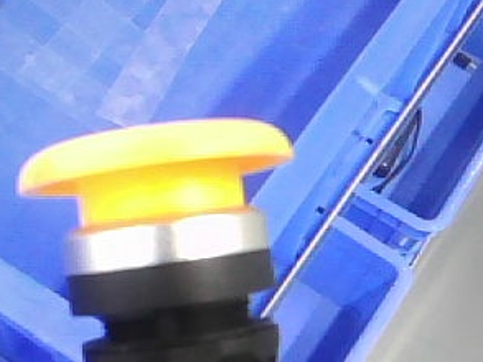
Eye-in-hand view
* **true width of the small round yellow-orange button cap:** 0.012 m
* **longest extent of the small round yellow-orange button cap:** 0.039 m
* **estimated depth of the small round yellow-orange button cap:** 0.107 m
